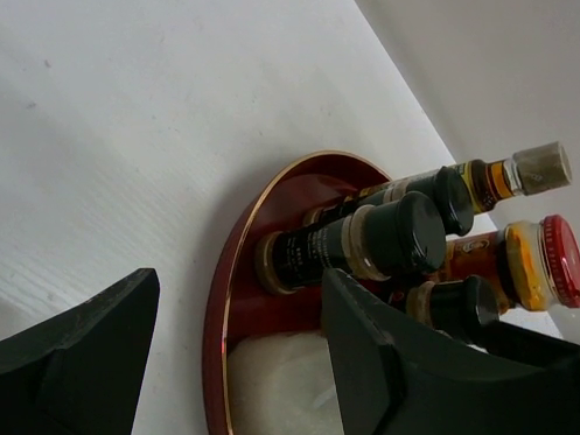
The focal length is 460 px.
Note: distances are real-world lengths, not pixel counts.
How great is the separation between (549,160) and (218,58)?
0.708 ft

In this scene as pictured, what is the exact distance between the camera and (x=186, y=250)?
0.246m

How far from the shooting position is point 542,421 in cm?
4.2

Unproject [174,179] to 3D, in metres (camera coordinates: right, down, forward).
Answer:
(-0.065, -0.022, 0.252)

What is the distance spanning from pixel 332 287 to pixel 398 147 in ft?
1.255

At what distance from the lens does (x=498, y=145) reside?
1.982ft

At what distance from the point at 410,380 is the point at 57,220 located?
0.178 metres

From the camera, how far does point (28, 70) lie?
0.656ft

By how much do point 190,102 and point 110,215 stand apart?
0.310 feet

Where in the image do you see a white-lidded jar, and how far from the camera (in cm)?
(285, 397), 21.5 cm

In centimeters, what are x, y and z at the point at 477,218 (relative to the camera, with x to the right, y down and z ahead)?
(25.1, 0.2, 63.0)

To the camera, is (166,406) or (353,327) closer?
(353,327)

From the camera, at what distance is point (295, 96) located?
0.364 metres

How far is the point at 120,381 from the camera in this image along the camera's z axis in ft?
0.355

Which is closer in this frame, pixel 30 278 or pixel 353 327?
pixel 353 327

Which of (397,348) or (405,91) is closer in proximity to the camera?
(397,348)

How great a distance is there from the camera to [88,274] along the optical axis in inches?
7.89

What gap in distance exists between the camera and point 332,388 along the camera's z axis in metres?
0.220
